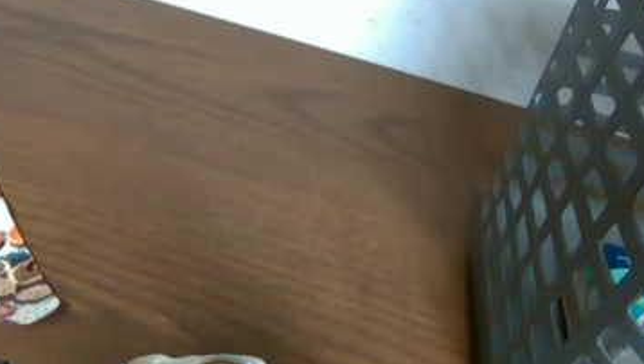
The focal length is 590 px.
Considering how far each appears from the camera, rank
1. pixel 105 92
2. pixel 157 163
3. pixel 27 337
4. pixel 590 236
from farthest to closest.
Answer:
pixel 105 92 → pixel 157 163 → pixel 27 337 → pixel 590 236

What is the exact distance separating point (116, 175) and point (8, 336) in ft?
0.449

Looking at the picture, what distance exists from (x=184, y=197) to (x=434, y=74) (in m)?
0.321

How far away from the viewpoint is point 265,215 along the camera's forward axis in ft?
1.395

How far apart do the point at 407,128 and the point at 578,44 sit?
244mm

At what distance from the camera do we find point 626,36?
0.889 feet

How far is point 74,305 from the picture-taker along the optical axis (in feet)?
1.098

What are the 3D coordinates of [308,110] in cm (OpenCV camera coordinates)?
(-1.3, -6.4, 52.5)

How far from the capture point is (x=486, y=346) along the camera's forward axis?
0.368 m

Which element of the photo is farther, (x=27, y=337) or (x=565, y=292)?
(x=27, y=337)

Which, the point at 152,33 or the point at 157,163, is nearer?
the point at 157,163

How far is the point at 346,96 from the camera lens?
55.7cm

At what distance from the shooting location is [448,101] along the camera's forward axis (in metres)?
0.598

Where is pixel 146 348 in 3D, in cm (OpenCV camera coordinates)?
(-10.1, 9.5, 32.9)

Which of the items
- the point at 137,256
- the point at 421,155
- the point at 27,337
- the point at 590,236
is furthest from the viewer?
the point at 421,155

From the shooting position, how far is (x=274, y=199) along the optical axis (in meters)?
0.438

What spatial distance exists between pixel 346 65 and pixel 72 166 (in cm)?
29.5

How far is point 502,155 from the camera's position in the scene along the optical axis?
0.556 meters

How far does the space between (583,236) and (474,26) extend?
367 mm

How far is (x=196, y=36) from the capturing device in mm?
563

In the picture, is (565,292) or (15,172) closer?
(565,292)

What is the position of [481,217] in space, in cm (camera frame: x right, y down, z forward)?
(11.8, 2.6, 44.1)

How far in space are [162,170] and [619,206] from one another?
1.001 feet
